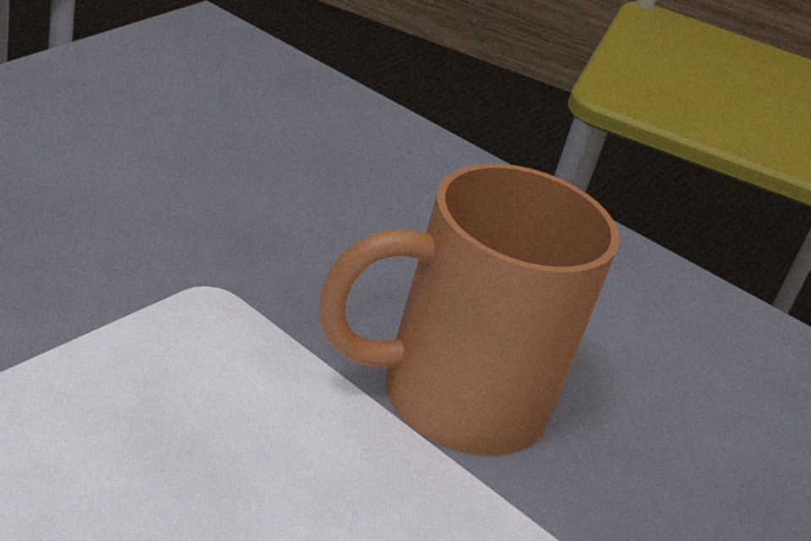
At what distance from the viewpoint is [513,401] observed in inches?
18.13

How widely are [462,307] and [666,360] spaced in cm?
15.3

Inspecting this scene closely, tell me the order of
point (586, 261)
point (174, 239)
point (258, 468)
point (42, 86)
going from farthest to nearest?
point (42, 86) > point (174, 239) > point (586, 261) > point (258, 468)

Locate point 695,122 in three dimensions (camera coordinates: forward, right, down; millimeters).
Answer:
(1551, 368, -188)

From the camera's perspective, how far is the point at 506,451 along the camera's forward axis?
1.567 feet

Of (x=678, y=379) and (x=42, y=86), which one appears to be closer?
(x=678, y=379)

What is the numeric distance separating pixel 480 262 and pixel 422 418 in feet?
0.253

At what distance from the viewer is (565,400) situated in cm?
51.5

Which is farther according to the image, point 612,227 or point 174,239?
point 174,239

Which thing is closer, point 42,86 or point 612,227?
point 612,227

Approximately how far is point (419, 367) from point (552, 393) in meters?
0.053

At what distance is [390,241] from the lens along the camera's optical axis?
1.444 ft

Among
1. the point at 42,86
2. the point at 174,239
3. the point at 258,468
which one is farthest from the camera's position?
the point at 42,86

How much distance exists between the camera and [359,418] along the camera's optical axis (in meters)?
0.477

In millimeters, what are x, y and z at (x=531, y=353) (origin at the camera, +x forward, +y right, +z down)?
(447, 46, 30)

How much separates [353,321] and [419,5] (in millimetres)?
2207

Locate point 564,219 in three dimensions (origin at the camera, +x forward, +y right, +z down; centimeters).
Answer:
(48.2, 6.3, -2.0)

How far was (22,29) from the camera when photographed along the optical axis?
7.593ft

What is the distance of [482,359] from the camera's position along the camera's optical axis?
0.448 m

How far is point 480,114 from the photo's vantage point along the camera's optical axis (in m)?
2.453

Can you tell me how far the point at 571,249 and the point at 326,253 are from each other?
0.129 metres

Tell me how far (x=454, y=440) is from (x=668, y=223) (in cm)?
186.3

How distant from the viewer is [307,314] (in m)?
0.523
